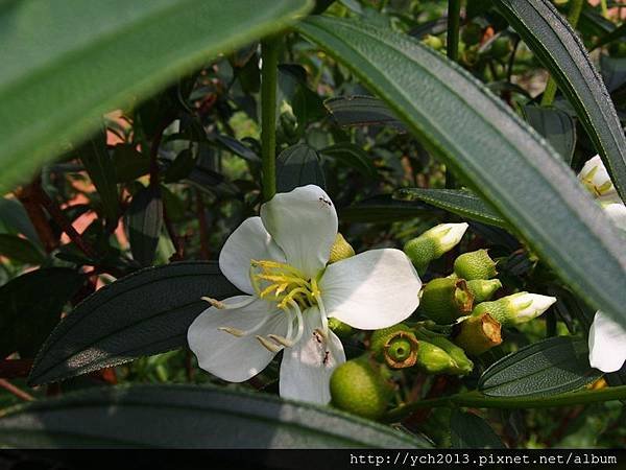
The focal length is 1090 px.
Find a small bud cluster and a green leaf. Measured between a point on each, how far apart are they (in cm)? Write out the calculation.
Small bud cluster: at (442, 330), depth ~ 24.8 cm
Green leaf: at (129, 319), depth ~ 24.6 cm
Offset across the image ~ 7.1 cm
Depth offset = 24.8 - 24.6 = 0.2 cm
Straight-line distance = sqrt(offset across the image**2 + depth offset**2) = sqrt(7.1**2 + 0.2**2) = 7.1 cm
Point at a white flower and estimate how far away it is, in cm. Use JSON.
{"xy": [296, 296], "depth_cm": 24.9}
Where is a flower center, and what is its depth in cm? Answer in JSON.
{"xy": [285, 300], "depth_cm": 24.1}
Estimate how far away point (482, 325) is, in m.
0.235
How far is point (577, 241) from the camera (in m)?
0.173
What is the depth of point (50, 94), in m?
0.156
